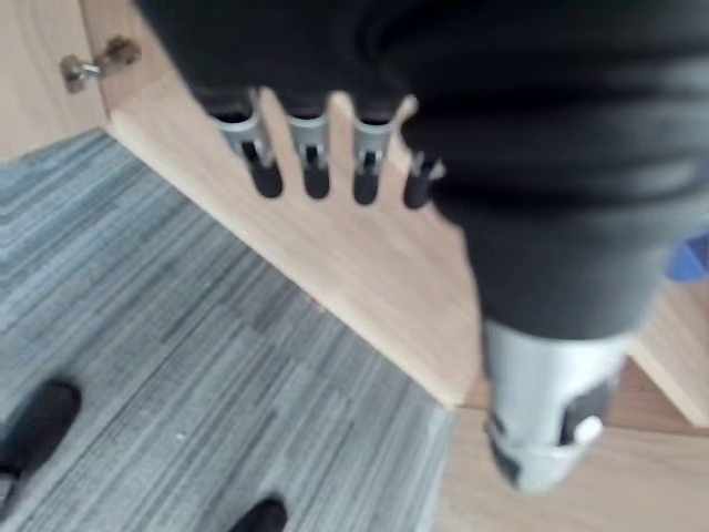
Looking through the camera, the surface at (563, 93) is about 32 mm away.
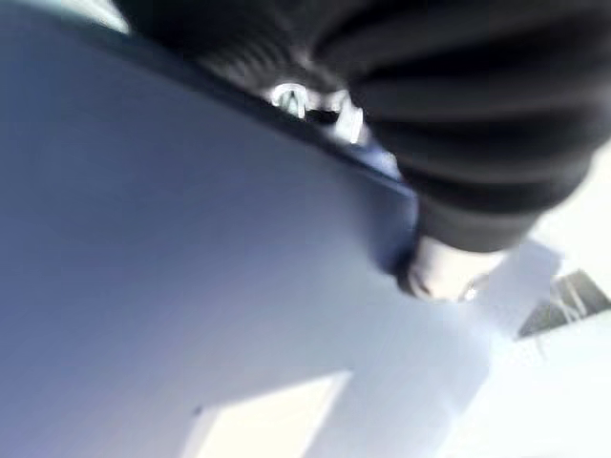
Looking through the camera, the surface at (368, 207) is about 81 mm away.
